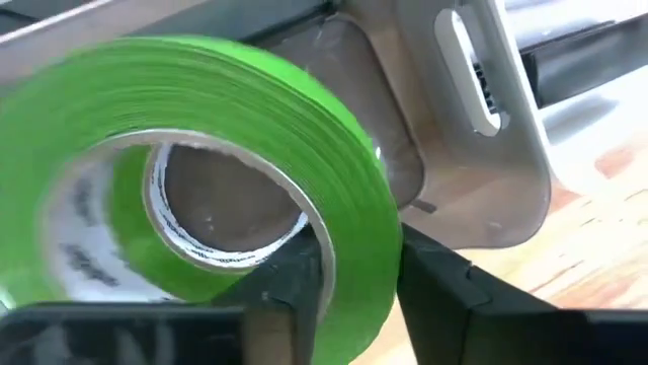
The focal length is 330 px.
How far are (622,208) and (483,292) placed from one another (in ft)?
0.868

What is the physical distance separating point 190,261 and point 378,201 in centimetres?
8.2

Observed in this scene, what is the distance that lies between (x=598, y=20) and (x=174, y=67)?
0.232 m

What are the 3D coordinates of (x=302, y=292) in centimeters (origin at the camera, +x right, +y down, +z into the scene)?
(-0.5, 2.3, 7.0)

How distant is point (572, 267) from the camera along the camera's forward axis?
0.239 m

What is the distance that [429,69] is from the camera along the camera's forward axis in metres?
0.178

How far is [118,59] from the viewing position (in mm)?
74

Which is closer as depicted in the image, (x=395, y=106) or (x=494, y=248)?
(x=395, y=106)

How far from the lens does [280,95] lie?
76 millimetres

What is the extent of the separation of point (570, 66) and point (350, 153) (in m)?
0.162

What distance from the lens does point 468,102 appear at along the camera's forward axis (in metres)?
0.156

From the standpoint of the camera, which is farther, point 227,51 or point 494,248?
point 494,248

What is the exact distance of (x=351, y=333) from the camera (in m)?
0.100

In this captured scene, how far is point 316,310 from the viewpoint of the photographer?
0.093 meters

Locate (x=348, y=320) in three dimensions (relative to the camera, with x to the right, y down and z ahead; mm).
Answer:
(7, 41, 98)

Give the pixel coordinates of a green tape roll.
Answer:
[203, 152]

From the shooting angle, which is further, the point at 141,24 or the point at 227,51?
the point at 141,24

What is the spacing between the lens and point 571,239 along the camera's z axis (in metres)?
0.237
